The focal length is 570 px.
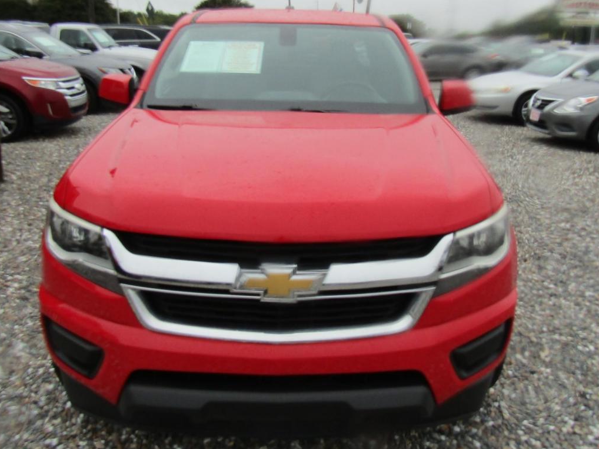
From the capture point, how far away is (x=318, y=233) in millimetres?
1706

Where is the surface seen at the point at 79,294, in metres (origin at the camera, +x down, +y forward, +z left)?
(0.22, 1.84, 0.70)

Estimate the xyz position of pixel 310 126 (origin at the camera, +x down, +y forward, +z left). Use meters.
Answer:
(-0.42, 2.43, -0.05)

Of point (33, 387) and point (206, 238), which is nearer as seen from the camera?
point (206, 238)

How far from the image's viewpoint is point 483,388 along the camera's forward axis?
194cm

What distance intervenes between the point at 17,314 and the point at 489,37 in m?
3.18

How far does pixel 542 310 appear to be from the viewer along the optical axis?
11.1 feet

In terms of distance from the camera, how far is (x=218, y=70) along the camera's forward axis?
9.51ft

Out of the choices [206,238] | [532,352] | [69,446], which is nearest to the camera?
[206,238]

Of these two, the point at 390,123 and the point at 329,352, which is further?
the point at 390,123

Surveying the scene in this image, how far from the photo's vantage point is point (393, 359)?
1.74 meters

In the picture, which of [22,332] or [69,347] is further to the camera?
[22,332]

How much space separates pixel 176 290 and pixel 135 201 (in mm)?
313

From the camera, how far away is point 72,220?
1.89m

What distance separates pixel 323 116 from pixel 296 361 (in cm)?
126

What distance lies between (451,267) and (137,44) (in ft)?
56.6

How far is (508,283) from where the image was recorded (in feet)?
6.42

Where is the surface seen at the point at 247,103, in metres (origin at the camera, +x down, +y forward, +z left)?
(-0.58, 2.70, 0.25)

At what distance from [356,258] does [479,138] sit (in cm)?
810

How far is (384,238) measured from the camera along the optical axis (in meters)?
1.73

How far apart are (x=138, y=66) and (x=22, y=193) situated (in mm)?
6680

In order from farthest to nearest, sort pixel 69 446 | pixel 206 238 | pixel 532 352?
pixel 532 352 > pixel 69 446 > pixel 206 238

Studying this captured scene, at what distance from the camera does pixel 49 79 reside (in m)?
7.82
